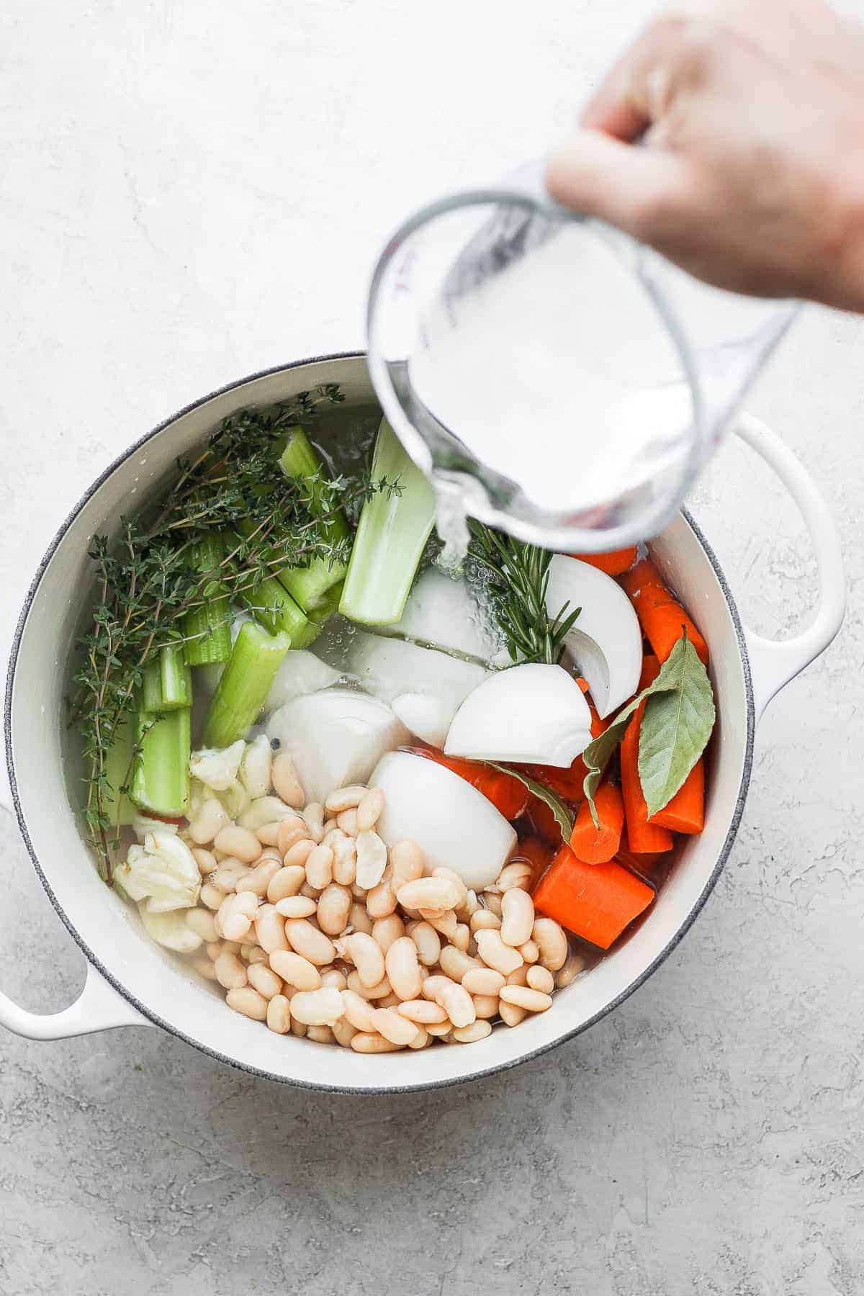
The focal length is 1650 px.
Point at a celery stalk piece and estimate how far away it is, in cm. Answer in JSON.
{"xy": [389, 538], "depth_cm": 61.3}
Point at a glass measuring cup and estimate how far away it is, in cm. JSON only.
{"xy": [554, 367], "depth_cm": 43.8}
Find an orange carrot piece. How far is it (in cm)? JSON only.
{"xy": [636, 800], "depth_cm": 59.5}
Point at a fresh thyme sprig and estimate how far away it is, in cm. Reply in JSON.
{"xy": [179, 587], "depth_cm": 59.7}
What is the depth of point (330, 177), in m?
0.625
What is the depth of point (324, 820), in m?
0.621
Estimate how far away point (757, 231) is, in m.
0.381
